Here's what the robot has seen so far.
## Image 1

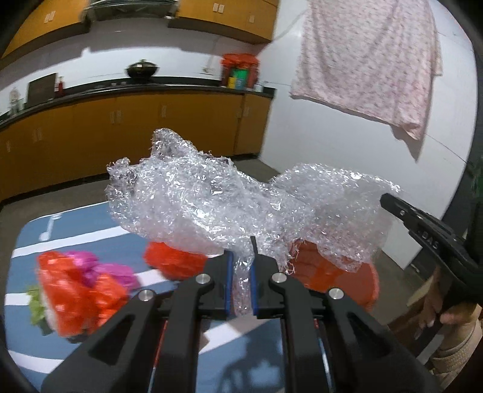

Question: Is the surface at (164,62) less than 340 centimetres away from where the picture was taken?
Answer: Yes.

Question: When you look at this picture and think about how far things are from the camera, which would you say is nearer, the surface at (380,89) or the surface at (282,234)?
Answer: The surface at (282,234).

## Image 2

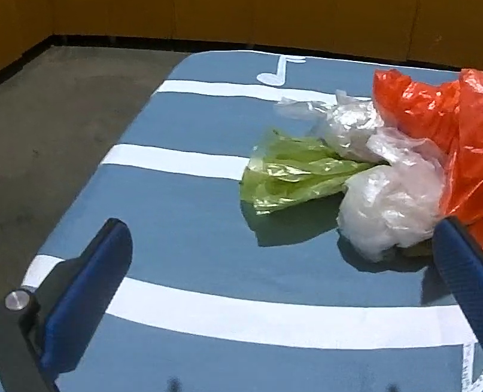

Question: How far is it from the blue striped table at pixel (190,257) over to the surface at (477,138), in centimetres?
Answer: 18.1 centimetres.

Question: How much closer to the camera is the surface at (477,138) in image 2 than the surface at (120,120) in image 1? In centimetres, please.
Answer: 96.5 centimetres.

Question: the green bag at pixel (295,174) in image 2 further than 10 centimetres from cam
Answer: Yes.

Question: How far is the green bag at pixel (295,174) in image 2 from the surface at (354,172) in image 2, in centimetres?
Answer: 4.0 centimetres.

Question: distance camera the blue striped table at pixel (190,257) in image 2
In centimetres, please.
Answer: 23.1 centimetres.

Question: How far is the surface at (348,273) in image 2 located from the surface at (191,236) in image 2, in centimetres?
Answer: 10.3 centimetres.

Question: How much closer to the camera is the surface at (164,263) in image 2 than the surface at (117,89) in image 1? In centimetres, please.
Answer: 74.8 centimetres.

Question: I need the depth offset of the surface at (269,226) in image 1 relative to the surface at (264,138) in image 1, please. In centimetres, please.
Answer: -189.2 centimetres.

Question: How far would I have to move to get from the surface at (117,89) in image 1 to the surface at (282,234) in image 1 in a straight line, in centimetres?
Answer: 151.7 centimetres.

